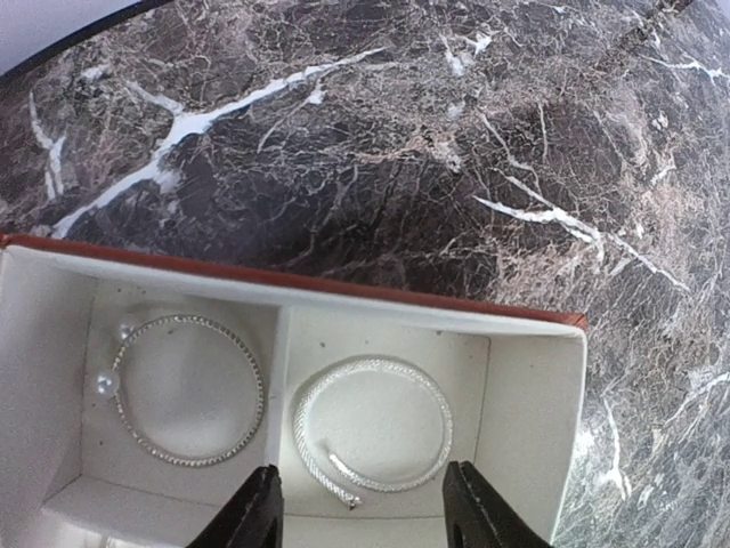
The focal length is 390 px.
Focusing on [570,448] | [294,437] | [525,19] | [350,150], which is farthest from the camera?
[525,19]

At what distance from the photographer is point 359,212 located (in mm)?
158

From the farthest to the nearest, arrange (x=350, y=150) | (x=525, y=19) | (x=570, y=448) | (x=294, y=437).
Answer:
(x=525, y=19) > (x=350, y=150) > (x=294, y=437) > (x=570, y=448)

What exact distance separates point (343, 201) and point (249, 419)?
0.093 meters

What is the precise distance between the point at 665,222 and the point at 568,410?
0.181 metres

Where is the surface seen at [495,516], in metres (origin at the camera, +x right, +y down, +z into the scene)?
(0.027, 0.047, 0.063)

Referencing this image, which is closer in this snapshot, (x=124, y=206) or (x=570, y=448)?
(x=570, y=448)

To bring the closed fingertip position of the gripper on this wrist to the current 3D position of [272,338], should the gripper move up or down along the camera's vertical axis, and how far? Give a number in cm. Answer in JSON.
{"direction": "up", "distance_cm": 3.1}

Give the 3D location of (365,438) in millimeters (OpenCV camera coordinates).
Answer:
(4, 62, 140)

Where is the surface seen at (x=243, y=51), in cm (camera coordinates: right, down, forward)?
(-5.3, -10.6, 16.0)

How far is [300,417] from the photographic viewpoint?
0.449ft

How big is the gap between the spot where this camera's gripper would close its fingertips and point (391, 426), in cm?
5.1

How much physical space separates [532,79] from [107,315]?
0.787 ft

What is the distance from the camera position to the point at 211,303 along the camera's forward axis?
0.447 ft

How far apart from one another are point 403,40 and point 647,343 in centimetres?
21.3

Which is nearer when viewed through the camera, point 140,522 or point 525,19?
point 140,522

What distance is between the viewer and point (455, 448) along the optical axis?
0.145 metres

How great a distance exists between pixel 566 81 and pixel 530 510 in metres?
0.225

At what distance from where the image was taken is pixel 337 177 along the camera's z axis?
0.521ft

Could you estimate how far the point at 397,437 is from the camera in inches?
5.59

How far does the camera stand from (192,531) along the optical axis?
104mm

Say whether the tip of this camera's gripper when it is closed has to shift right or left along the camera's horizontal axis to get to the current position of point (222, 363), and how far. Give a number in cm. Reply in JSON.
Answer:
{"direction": "left", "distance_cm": 5.0}

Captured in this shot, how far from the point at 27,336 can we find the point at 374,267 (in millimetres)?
127

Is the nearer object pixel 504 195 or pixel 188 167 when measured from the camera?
pixel 188 167

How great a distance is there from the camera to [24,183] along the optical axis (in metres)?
0.134

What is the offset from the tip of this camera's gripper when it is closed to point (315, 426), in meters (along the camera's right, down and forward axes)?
(-0.017, 0.002, 0.045)

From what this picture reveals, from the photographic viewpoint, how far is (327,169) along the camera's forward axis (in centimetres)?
15.9
